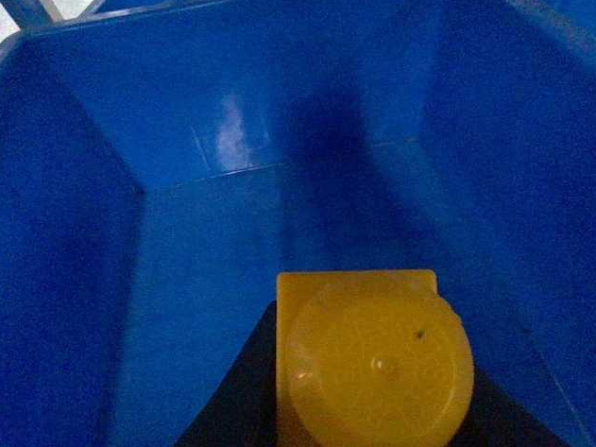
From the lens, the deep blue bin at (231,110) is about 0.350 m away.
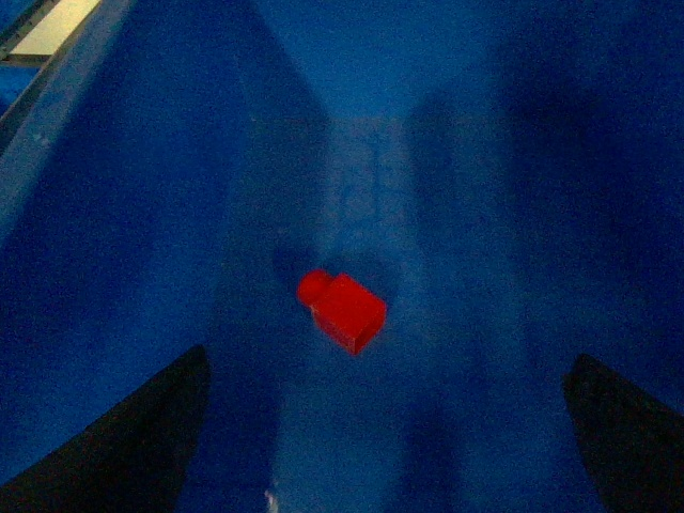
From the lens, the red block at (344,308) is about 0.267 m away.
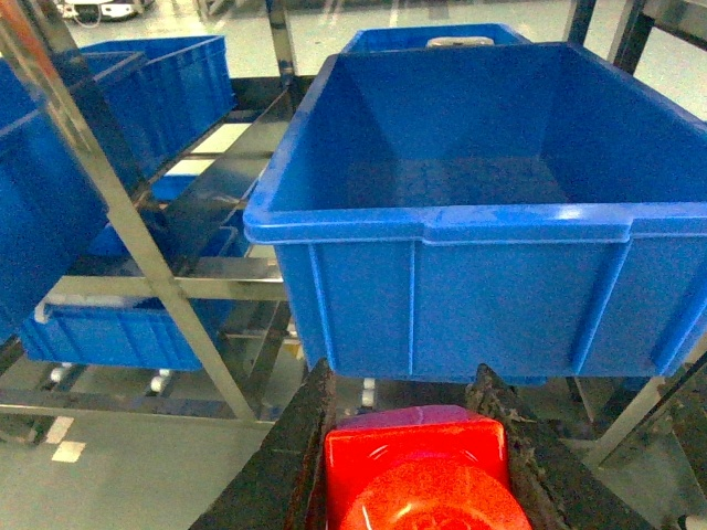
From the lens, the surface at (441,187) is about 0.663 m away.
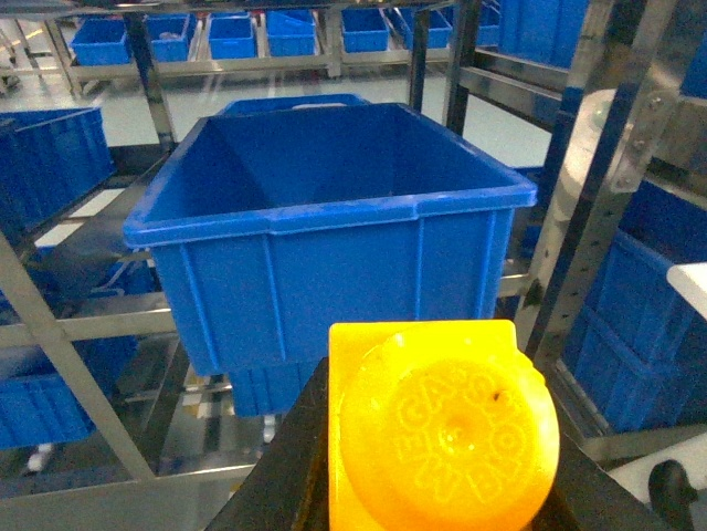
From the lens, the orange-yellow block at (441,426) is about 0.061 m away.
